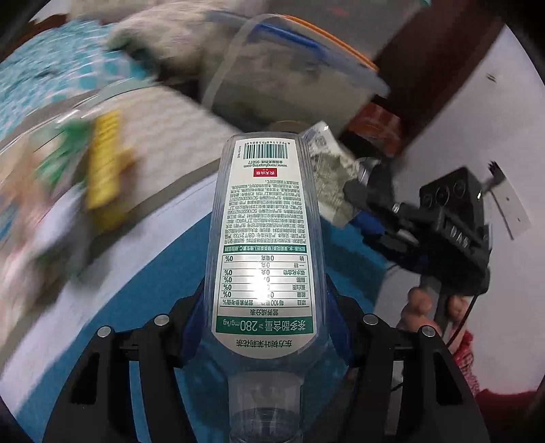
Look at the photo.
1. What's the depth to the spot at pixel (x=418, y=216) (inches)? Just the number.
4.8
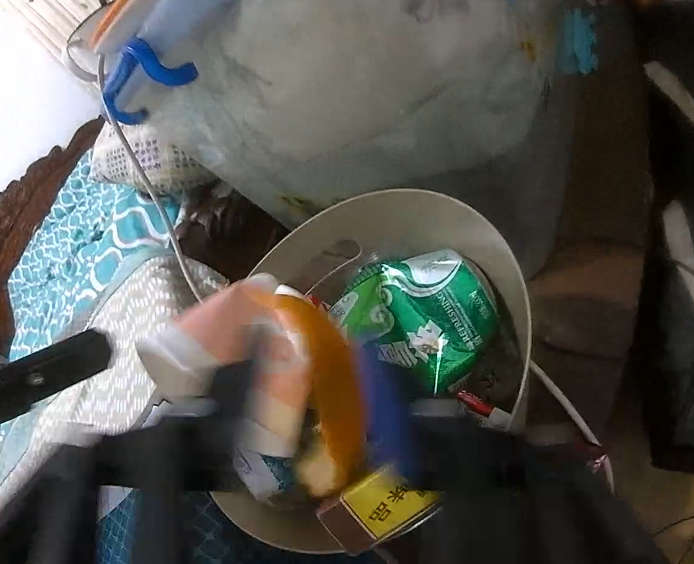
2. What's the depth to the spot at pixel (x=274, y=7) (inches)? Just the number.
6.3
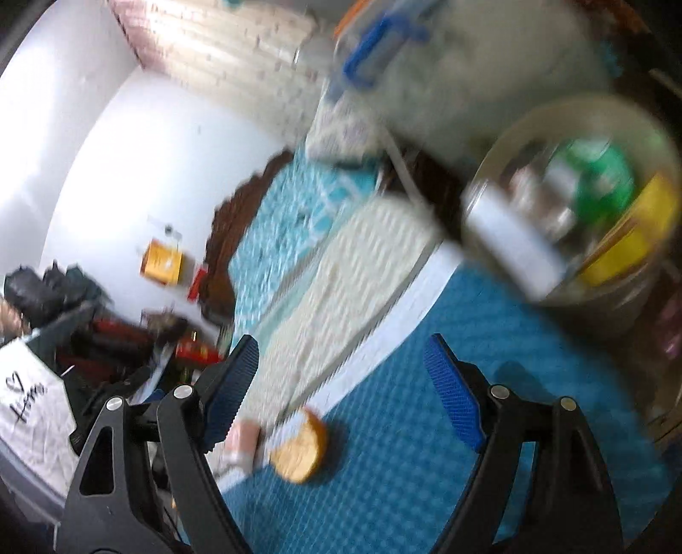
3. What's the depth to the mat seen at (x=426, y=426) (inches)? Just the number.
5.8
